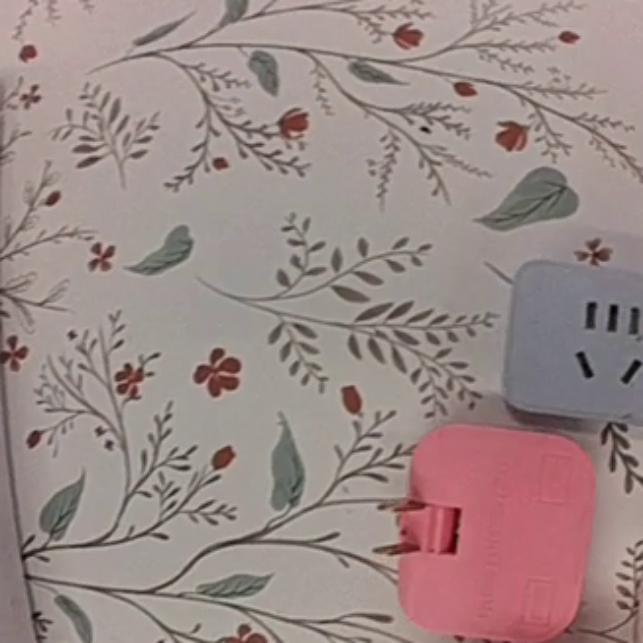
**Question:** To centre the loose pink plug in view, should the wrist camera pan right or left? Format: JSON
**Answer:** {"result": "right"}

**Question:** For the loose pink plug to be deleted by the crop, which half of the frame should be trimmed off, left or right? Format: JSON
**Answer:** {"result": "right"}

